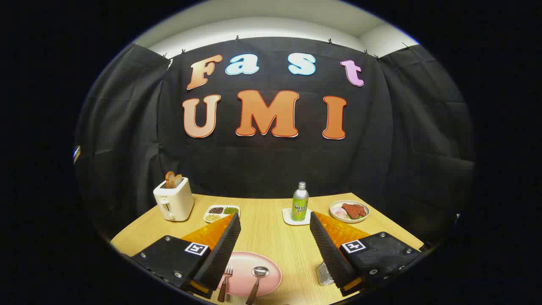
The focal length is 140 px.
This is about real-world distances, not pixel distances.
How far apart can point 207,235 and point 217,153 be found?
0.756m

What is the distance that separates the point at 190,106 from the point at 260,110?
1.586ft

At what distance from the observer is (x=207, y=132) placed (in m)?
0.762

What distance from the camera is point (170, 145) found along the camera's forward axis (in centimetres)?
78.1

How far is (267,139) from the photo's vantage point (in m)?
0.767

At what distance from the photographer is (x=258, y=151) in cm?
77.6

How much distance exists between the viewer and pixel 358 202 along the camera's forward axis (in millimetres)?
576

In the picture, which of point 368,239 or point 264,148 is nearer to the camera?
point 368,239

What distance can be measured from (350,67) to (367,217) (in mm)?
1123

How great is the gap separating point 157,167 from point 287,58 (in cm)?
129.4

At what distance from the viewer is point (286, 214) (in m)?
0.556

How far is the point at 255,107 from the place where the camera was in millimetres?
738

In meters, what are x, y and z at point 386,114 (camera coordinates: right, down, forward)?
(0.841, -0.378, 0.729)

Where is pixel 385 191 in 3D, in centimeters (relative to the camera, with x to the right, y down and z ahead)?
(84.5, 29.0, 76.8)

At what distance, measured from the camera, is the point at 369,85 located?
70.9 centimetres

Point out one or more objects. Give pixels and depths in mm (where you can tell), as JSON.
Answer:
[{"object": "wooden desk", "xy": [266, 237], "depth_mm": 412}, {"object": "toaster", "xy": [173, 202], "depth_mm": 395}, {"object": "white coaster", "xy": [288, 218], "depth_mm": 531}, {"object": "wire cutlery holder", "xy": [324, 274]}, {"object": "fork", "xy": [225, 281]}, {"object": "pink plate", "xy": [271, 281]}]

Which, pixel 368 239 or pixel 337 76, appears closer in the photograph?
pixel 368 239

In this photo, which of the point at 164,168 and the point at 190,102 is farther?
the point at 164,168
